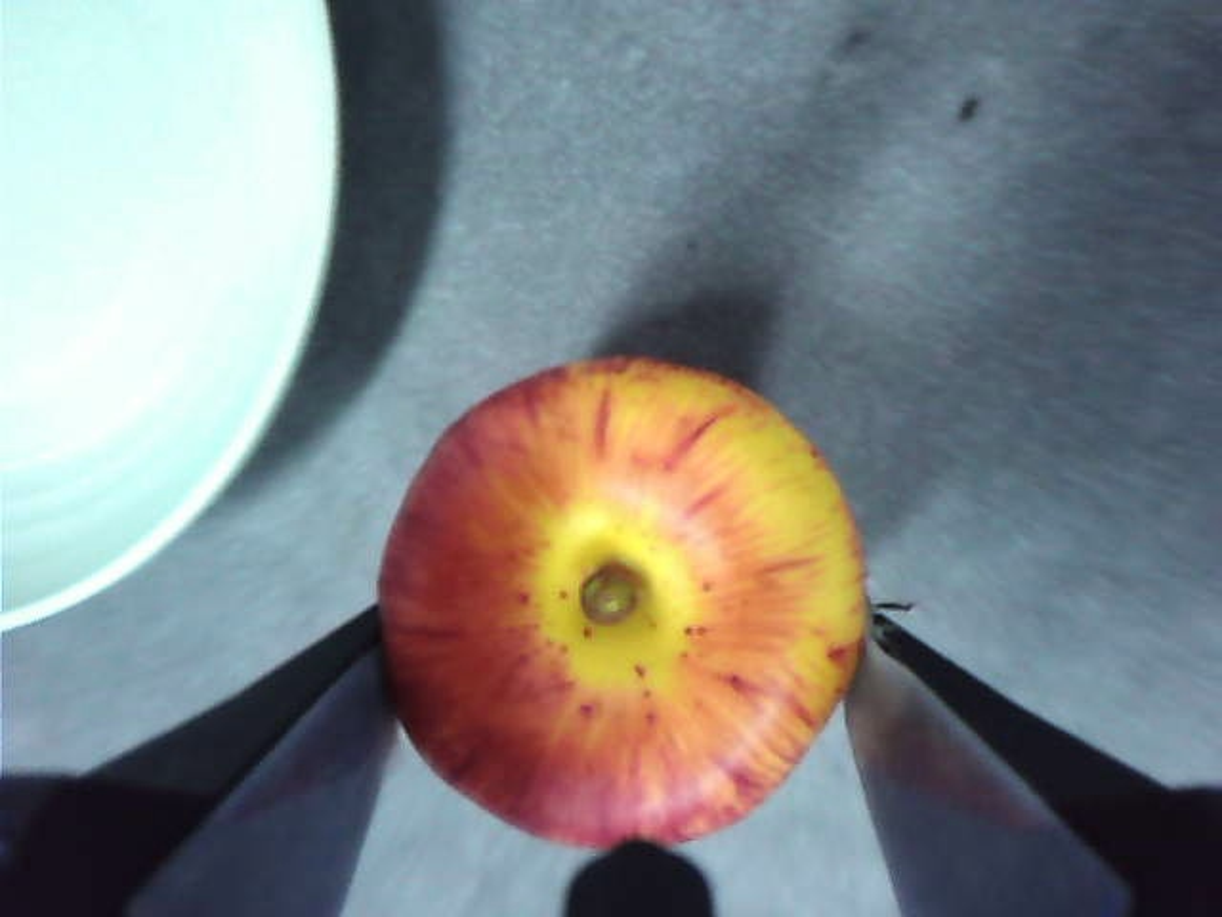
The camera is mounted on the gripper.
1. How far should the jaws open to grab the apple? Report lengths in centimeters.
6.5 cm
2. Which is closer to the camera if you compare the cream-white plate and the apple?
the apple
3. How far apart, point to point, are the apple seen at column 621, row 587 and the cream-white plate seen at column 167, row 153? Report lengths in centimeters.
12.8 cm
